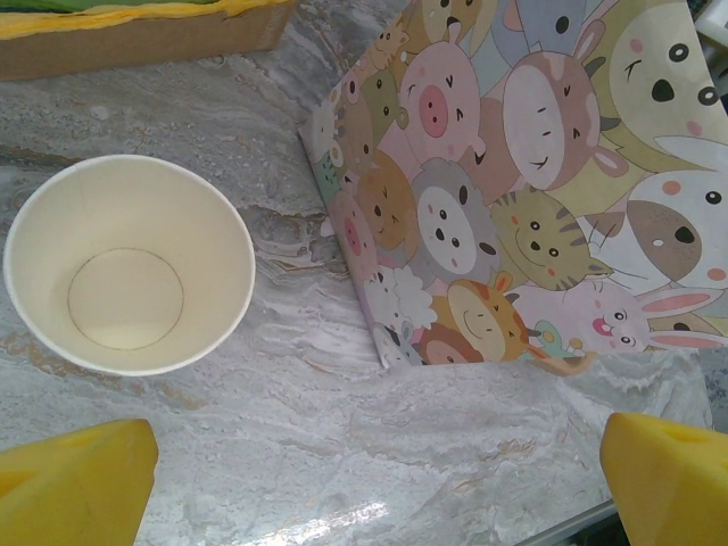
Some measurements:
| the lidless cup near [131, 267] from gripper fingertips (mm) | 228 |
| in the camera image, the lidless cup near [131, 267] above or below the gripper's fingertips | above |
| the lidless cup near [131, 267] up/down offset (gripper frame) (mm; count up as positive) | -40 |
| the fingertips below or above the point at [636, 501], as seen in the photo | above |
